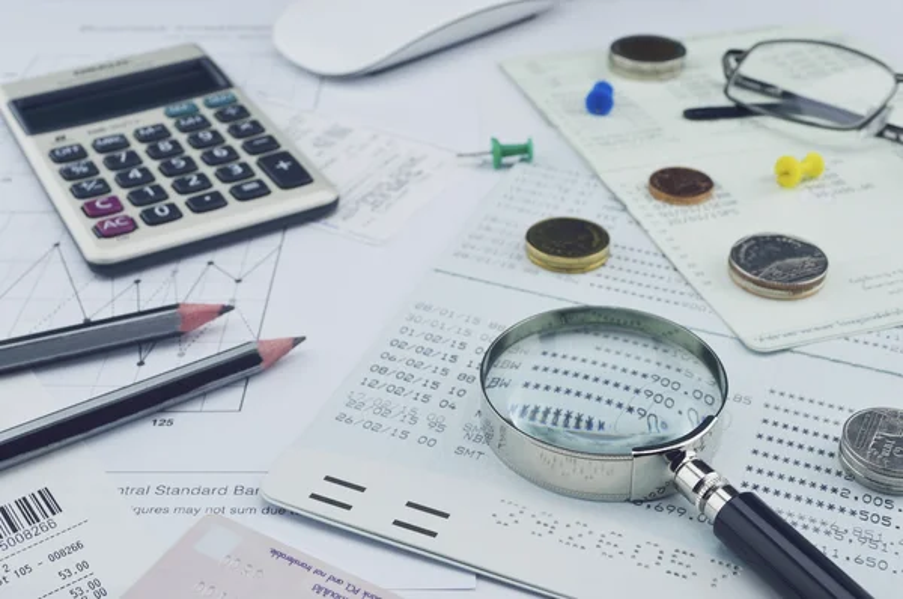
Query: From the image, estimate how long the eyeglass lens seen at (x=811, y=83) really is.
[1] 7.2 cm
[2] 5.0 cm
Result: [2] 5.0 cm
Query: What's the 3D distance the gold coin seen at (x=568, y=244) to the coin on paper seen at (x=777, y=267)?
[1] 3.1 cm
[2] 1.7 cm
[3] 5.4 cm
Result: [3] 5.4 cm
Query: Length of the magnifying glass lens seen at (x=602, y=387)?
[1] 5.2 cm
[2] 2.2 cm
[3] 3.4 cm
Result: [1] 5.2 cm
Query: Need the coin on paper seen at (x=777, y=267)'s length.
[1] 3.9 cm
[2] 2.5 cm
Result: [2] 2.5 cm
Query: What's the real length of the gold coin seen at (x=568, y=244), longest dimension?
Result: 2.1 cm
